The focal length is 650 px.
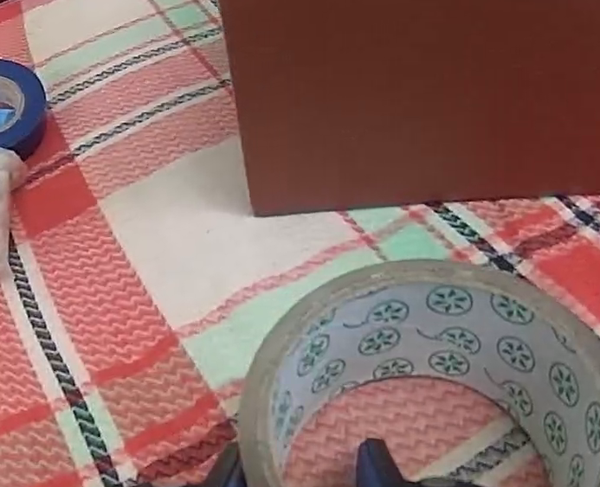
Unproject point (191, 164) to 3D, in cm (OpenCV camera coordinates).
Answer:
(-4.6, -3.4, 26.9)

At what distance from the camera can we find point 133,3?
1.227 feet

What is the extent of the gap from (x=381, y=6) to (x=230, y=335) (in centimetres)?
11.3

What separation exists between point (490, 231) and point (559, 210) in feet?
0.112

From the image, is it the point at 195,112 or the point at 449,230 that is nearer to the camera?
the point at 449,230

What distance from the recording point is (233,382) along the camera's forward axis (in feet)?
0.643

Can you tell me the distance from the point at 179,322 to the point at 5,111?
159 millimetres

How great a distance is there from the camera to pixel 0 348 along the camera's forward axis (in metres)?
0.212

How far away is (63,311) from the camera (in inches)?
8.75

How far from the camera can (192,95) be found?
304mm

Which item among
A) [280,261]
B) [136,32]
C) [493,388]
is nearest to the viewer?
[493,388]

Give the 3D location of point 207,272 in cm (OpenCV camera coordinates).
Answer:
(-3.3, 1.0, 22.9)

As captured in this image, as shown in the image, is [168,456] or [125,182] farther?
[125,182]

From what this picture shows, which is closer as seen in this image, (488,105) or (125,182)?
(488,105)

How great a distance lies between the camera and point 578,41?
0.609ft

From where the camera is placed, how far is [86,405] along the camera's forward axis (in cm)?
19.5

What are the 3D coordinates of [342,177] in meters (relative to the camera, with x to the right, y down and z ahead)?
(0.015, -0.024, 0.233)

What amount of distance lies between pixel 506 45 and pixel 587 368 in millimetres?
103

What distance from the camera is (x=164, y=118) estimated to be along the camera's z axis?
293mm

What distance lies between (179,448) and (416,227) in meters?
0.117

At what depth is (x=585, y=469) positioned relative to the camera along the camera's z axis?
13.7cm

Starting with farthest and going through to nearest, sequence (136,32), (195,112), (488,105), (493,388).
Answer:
(136,32) → (195,112) → (488,105) → (493,388)

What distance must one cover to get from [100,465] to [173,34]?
24.8cm
